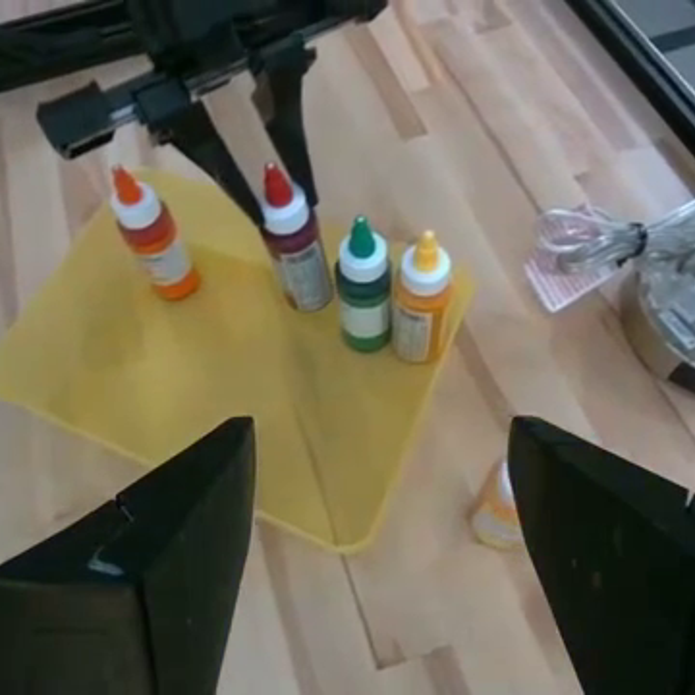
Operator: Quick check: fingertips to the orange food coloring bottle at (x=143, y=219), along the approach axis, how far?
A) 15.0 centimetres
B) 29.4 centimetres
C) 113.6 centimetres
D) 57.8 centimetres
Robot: B) 29.4 centimetres
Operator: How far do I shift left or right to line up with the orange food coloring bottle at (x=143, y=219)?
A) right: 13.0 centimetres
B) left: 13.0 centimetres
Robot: B) left: 13.0 centimetres
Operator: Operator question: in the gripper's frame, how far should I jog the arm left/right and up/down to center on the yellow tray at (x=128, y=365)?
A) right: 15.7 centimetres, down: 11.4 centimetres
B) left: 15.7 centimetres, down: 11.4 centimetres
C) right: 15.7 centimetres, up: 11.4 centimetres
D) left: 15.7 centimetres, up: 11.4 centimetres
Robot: B) left: 15.7 centimetres, down: 11.4 centimetres
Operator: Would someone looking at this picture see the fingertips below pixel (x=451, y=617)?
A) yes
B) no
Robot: B) no
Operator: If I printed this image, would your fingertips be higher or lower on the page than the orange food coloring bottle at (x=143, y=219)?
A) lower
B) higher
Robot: A) lower
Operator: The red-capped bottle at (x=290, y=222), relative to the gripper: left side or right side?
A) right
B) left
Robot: B) left
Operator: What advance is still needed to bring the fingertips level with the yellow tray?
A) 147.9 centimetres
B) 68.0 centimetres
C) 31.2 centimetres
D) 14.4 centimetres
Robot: C) 31.2 centimetres
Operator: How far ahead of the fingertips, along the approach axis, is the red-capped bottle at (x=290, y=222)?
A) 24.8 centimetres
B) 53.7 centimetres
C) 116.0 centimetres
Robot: A) 24.8 centimetres
